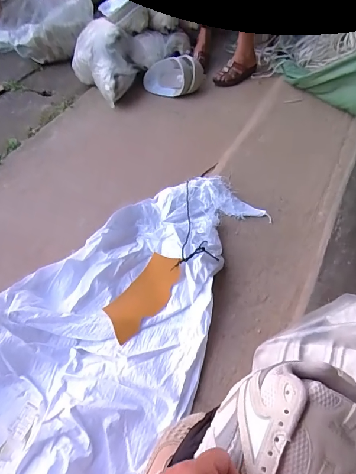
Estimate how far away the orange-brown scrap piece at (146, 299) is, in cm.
87.2
